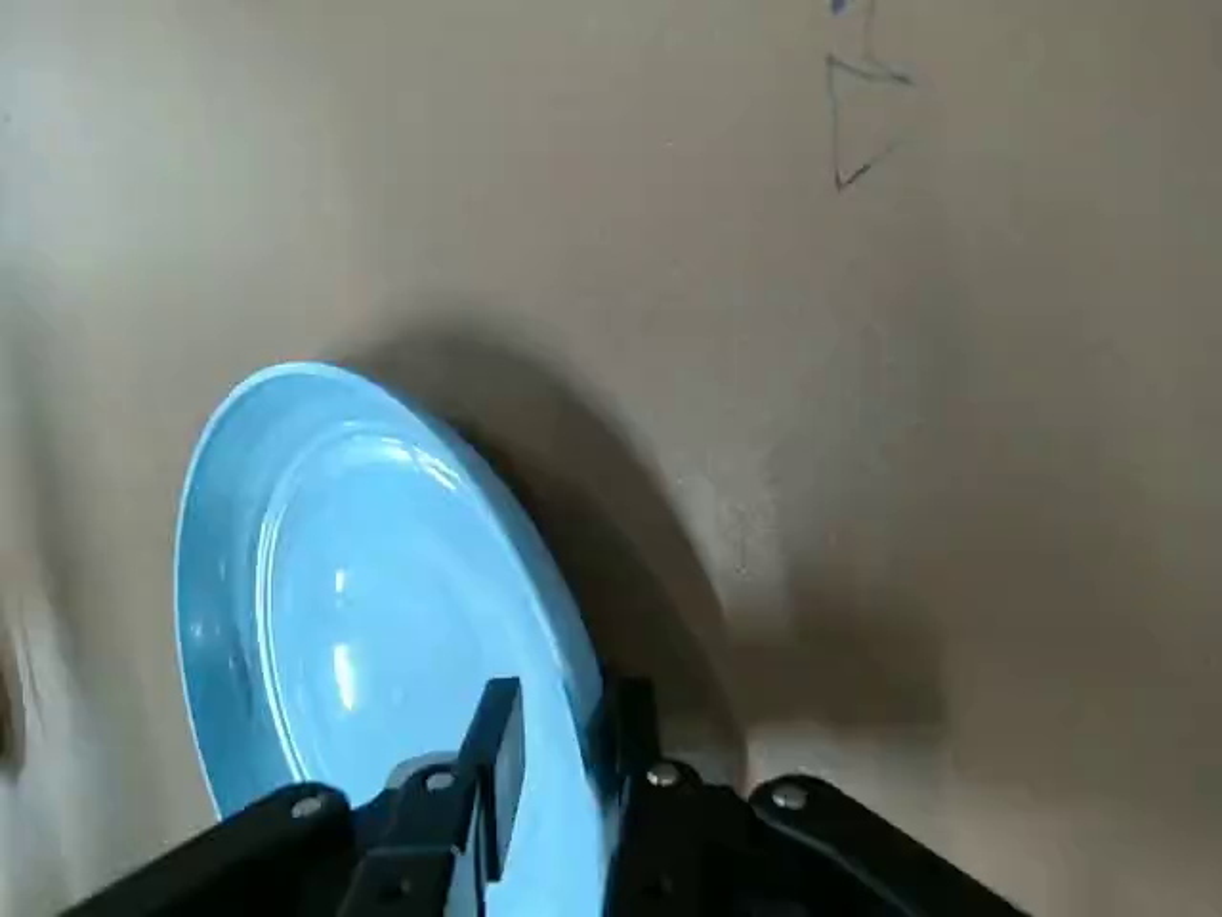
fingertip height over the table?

16 millimeters.

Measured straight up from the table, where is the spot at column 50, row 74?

0 millimeters.

